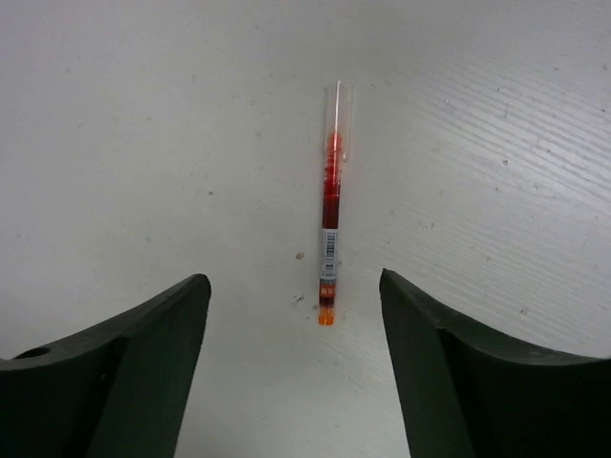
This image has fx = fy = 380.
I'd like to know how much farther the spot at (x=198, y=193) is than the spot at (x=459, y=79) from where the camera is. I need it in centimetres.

approx. 3.9 centimetres

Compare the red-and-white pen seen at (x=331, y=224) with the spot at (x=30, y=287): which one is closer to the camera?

the red-and-white pen seen at (x=331, y=224)

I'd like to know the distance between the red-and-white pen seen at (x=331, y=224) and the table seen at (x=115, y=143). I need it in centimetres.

approx. 15.8 centimetres

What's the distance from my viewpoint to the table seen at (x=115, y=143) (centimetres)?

approx. 25.3 centimetres

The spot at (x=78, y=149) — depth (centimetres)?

approx. 25.9 centimetres

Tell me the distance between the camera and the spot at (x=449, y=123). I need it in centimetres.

approx. 20.7 centimetres

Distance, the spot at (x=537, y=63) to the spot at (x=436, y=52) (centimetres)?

approx. 5.2 centimetres

